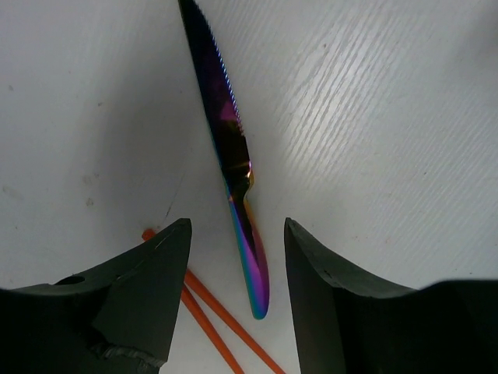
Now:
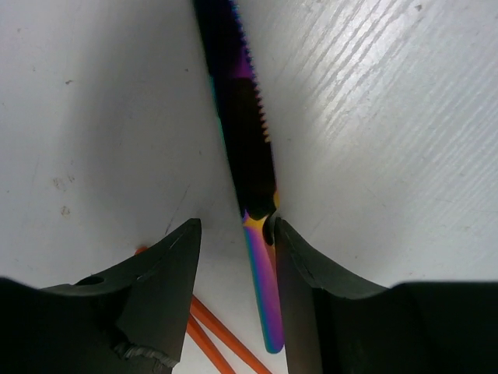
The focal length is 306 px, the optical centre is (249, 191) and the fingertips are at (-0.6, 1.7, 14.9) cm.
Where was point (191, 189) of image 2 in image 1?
[186, 178]
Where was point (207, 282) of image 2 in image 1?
[199, 255]
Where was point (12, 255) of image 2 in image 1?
[42, 245]
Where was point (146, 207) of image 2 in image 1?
[152, 195]
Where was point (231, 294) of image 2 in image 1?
[220, 264]
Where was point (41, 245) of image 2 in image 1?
[68, 233]
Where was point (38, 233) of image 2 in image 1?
[66, 223]
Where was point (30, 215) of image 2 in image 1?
[62, 208]
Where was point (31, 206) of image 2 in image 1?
[63, 200]
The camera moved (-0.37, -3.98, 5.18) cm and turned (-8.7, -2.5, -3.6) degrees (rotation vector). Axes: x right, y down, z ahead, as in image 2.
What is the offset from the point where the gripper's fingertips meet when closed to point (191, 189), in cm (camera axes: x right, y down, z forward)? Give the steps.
In image 1: (186, 178)
Lens distortion: small
Corrected for the turn = (186, 178) rotated by (8.7, 2.5, 3.6) degrees = (201, 128)
Shift in y = 128 − 189 = -61 px
Pixels from centre = 128 − 191 = -63 px
Depth = (focal length × move down − pixels from centre × move ahead) / shift = (306 × (-3.98) − (-63) × 5.18) / (-61) = (-1217.88 − (-326.34)) / (-61) = -891.54 / (-61) = 14.6 cm
Right of the camera = (x − centre x) × depth / focal length = (191 − 249) × 14.6 / 306 = -2.8 cm
Down from the camera = (y − centre y) × depth / focal length = (189 − 191) × 14.6 / 306 = -0.1 cm
Offset = (right, down, depth) − fingertips = (-2.8, -0.1, 14.6) − (-0.6, 1.7, 14.9) = (-2.2, -1.8, -0.3) cm
Between the fingers? maybe
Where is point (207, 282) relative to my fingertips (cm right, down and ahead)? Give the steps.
In image 1: (199, 255)
Lens distortion: small
Corrected for the turn = (199, 255) rotated by (8.7, 2.5, 3.6) degrees = (211, 205)
Shift in y = 205 − 282 = -77 px
Pixels from centre = 205 − 191 = 14 px
Depth = (focal length × move down − pixels from centre × move ahead) / shift = (306 × (-3.98) − 14 × 5.18) / (-77) = (-1217.88 − 72.52) / (-77) = -1290.4 / (-77) = 16.8 cm
Right of the camera = (x − centre x) × depth / focal length = (207 − 249) × 16.8 / 306 = -2.3 cm
Down from the camera = (y − centre y) × depth / focal length = (282 − 191) × 16.8 / 306 = 5.0 cm
Offset = (right, down, depth) − fingertips = (-2.3, 5.0, 16.8) − (-0.6, 1.7, 14.9) = (-1.7, 3.3, 1.9) cm
Between the fingers? no
